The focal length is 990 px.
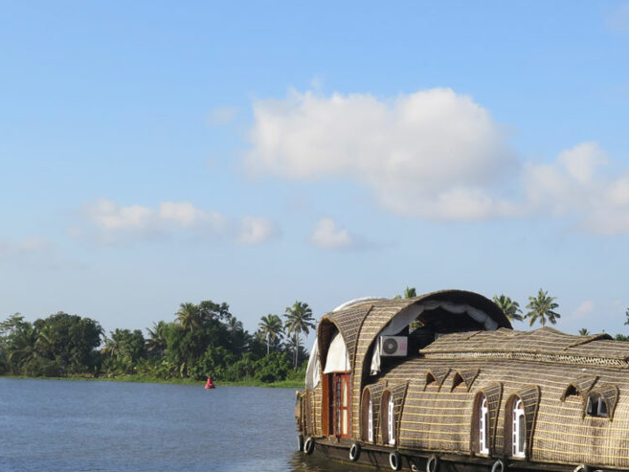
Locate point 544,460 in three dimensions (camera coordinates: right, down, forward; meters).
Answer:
(6.05, 5.93, 25.68)

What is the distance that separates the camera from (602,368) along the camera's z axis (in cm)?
2611

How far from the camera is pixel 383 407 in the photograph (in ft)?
103

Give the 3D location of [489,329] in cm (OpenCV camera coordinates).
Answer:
(618, 331, 3452)

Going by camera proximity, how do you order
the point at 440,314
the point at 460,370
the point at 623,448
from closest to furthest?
the point at 623,448 → the point at 460,370 → the point at 440,314

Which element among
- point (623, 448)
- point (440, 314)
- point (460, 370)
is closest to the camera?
point (623, 448)

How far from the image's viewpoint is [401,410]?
3075 cm

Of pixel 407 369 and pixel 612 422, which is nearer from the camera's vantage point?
pixel 612 422

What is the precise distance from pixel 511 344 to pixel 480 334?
230cm

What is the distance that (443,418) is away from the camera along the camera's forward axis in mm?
29014

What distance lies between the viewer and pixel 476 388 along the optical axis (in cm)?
2834

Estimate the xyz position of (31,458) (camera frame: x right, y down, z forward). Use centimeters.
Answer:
(-1076, 846, 3816)

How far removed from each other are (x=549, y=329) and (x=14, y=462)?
19990 mm

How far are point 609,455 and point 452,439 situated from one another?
5650 millimetres

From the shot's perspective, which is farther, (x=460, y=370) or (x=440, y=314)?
(x=440, y=314)

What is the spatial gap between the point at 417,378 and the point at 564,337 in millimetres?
4817

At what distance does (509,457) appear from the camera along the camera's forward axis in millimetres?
26655

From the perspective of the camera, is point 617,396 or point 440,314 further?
point 440,314

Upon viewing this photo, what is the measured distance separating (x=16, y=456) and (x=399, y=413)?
16600mm

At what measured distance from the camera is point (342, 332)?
3337 centimetres

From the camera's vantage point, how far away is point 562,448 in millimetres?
25223

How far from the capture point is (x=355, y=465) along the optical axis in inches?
1326

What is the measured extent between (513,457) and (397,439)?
4984mm
